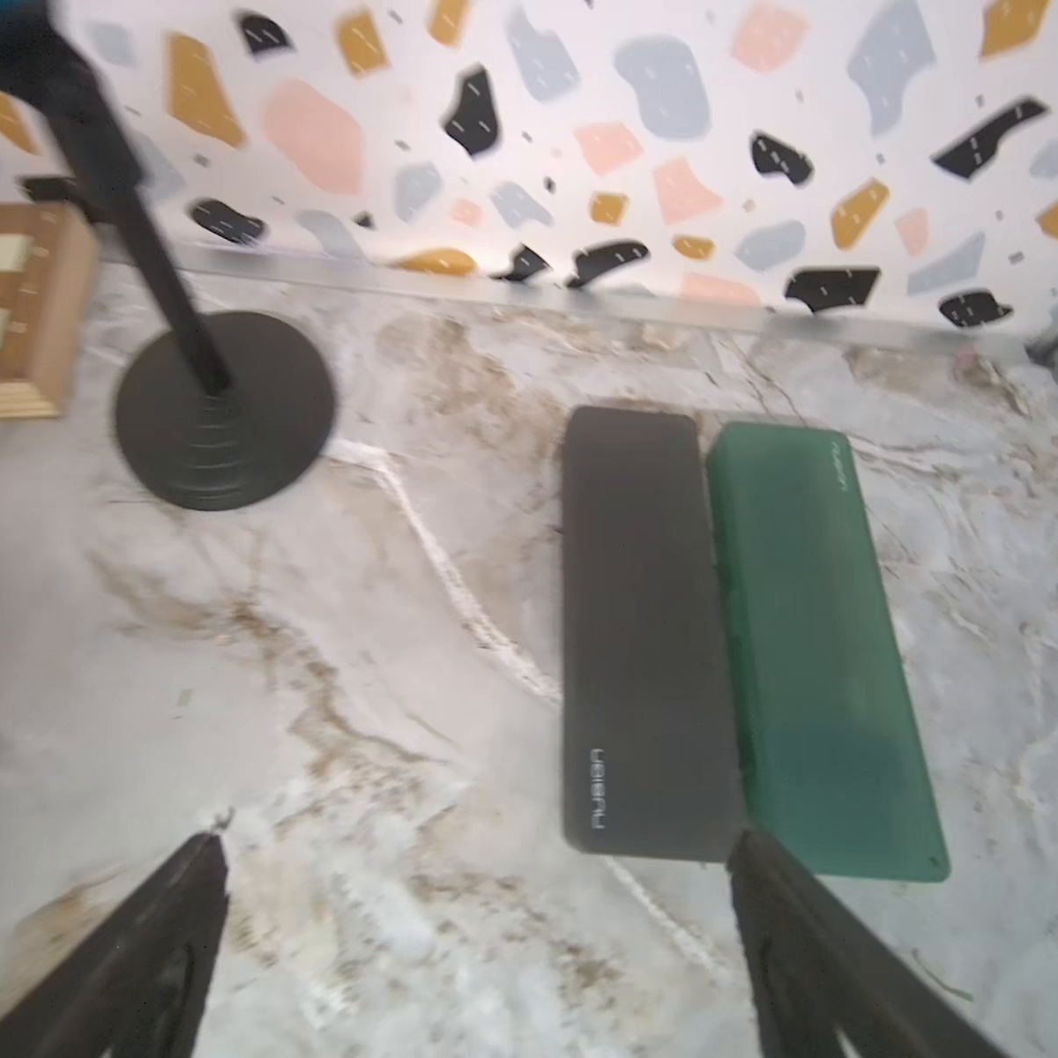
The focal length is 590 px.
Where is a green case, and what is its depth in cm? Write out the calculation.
Pixel: (830, 743)
Endpoints: (732, 676), (895, 638)
Apparent size = sqrt((895 - 732)^2 + (676 - 638)^2) = 167 px
Physical size ≈ 7.5 cm
Distance from the camera = focal length * physical size / apparent size = 590 * 7.5 / 167 = 26.5 cm
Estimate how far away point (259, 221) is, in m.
0.388
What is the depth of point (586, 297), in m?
0.400
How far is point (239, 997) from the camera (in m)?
0.219
